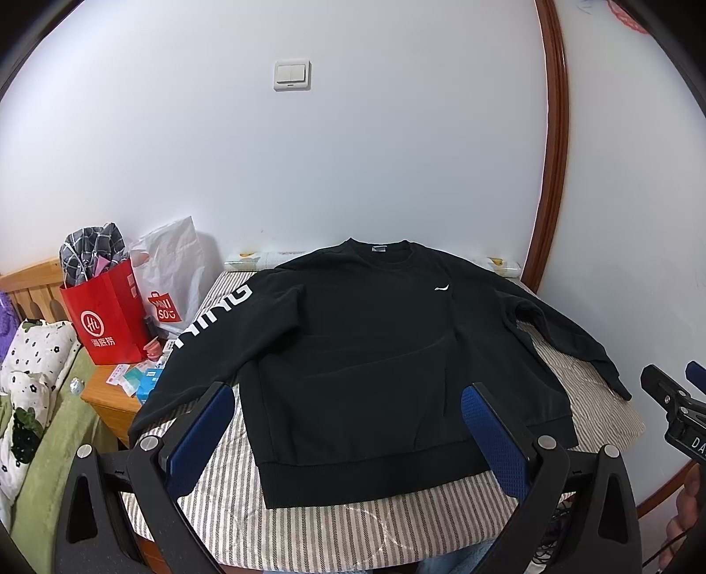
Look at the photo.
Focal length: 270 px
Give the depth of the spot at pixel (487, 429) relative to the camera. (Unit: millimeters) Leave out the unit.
83
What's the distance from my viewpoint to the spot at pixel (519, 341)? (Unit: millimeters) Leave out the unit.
427
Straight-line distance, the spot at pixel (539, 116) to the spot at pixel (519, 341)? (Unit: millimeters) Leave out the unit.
642
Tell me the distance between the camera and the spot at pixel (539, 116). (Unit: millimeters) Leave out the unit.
488
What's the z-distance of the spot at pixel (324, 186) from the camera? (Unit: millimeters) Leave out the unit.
625
